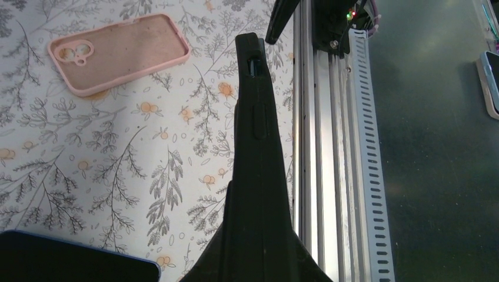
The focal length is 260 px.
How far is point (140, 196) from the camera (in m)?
0.278
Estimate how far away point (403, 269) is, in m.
0.352
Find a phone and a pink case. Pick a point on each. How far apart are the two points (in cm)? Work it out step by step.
Phone: at (485, 76), depth: about 55.6 cm
Pink case: at (105, 56), depth: about 30.9 cm
Difference across the image: about 69.8 cm
Depth difference = 55.6 - 30.9 = 24.7 cm
Straight-line distance = sqrt(difference across the image^2 + depth difference^2) = sqrt(69.8^2 + 24.7^2) = 74.0 cm
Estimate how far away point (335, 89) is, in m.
0.418
